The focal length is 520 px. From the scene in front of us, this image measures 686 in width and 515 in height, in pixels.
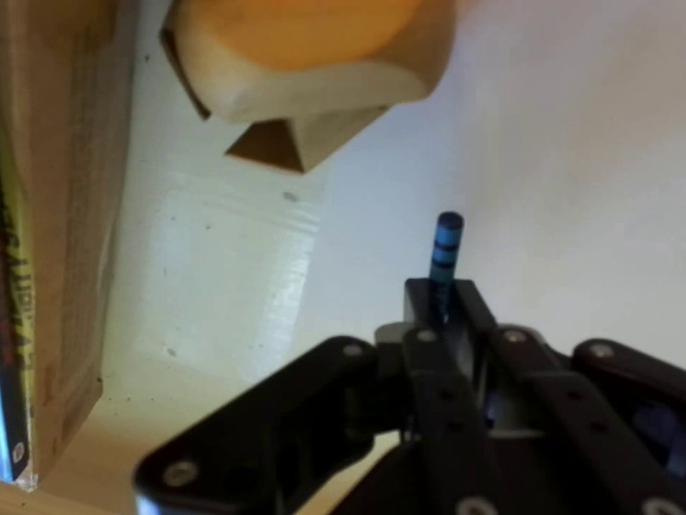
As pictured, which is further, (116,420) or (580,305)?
(116,420)

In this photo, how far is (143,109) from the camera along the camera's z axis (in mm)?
174

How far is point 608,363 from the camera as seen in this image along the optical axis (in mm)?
115

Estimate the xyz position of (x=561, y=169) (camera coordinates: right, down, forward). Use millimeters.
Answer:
(69, -28, 167)

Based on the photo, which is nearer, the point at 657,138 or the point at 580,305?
the point at 657,138

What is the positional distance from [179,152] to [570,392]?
0.144 m

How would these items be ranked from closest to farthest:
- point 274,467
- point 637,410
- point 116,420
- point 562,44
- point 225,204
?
point 274,467, point 637,410, point 562,44, point 225,204, point 116,420

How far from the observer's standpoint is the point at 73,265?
168mm

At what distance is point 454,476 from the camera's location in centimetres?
7.5

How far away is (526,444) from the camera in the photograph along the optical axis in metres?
0.094

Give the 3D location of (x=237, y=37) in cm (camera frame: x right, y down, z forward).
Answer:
(-2.4, -5.0, 11.9)

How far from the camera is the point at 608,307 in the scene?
0.643ft

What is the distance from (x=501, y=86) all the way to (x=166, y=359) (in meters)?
0.187

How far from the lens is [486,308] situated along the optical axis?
145 millimetres

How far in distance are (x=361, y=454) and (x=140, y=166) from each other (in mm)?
128

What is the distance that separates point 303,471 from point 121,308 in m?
0.157

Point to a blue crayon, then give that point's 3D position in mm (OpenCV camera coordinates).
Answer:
[445,251], at (30, -2, 155)

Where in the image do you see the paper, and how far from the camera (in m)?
(560,200), 0.173 m

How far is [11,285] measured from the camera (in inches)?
5.92
